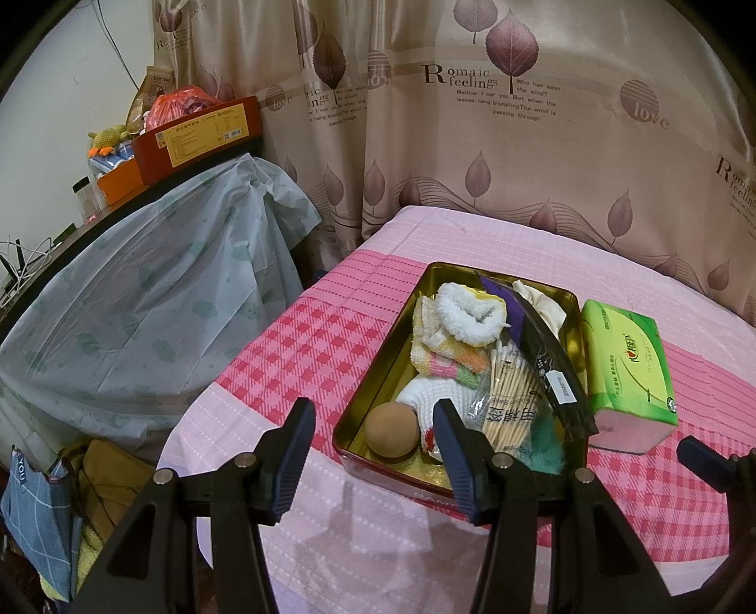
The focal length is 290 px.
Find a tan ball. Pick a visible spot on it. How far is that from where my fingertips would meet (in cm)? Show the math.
Where the fingertips would meet: pixel (372, 399), depth ≈ 13.1 cm
Tan ball: pixel (392, 431), depth ≈ 18.7 cm
Forward = object depth − fingertip depth = 18.7 − 13.1 = 5.6 cm
Right of the fingertips ≈ 1.4 cm
Down from the fingertips ≈ 3.9 cm
Total distance = √(forward² + right² + down²) = √(5.6² + 1.4² + 3.9²) = 7.0 cm
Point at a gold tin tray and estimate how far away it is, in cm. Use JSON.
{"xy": [410, 478], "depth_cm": 15.9}
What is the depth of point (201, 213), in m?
0.572
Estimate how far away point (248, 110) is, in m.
0.564
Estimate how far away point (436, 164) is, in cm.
51.3
